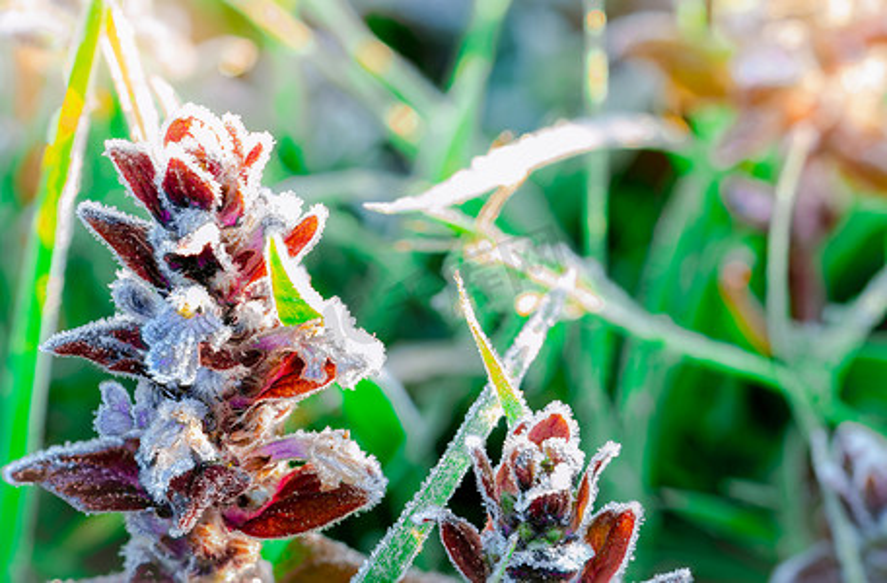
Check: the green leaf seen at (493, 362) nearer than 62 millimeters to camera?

No

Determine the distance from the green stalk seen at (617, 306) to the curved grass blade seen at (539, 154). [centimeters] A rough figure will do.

approx 2 centimeters

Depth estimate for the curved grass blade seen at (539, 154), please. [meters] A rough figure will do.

Roughly 0.19 meters from the viewpoint.

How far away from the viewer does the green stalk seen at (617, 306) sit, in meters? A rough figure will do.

Its depth is about 0.20 meters.

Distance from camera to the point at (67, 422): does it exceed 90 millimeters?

Yes

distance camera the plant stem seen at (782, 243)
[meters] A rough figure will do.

I'd estimate 0.22 meters.

